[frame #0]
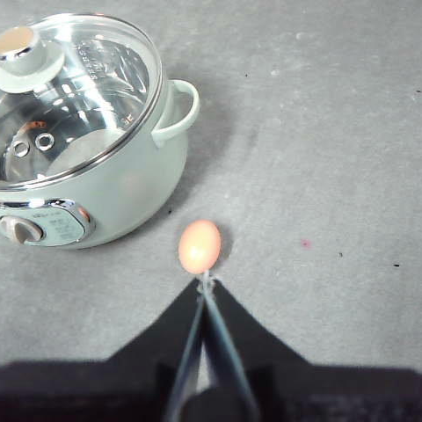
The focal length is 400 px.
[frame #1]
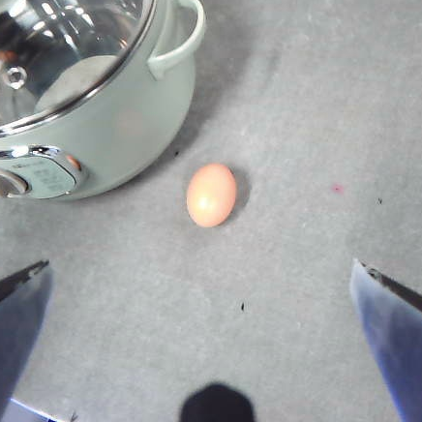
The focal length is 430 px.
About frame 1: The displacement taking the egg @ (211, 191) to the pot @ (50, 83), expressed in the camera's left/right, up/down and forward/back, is 7 in left, 5 in up and 4 in forward.
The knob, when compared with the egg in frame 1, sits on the left.
